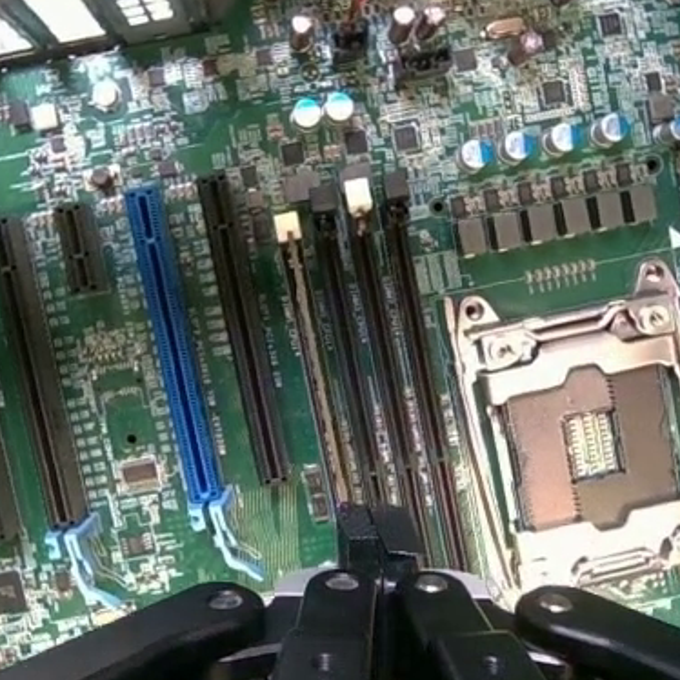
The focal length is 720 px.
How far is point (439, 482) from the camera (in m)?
0.214
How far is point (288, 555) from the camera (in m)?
0.216
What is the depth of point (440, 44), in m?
0.208
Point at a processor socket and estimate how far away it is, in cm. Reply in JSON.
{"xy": [590, 430], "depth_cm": 21.6}
